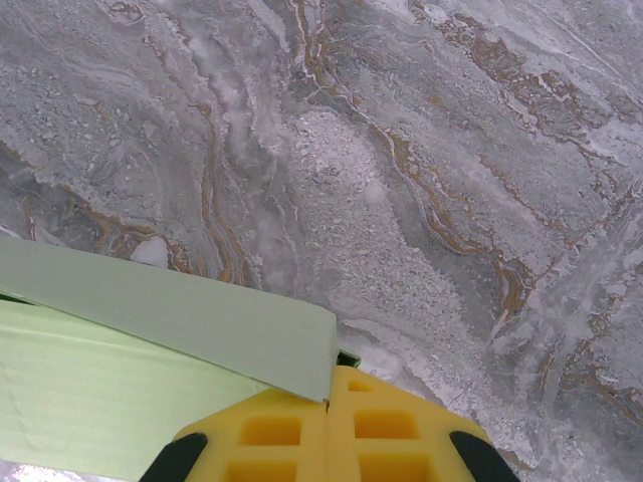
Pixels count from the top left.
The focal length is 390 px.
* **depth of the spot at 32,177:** 22.0 centimeters
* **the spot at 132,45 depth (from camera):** 24.3 centimeters
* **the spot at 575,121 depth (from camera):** 24.4 centimeters
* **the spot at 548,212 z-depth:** 22.9 centimeters
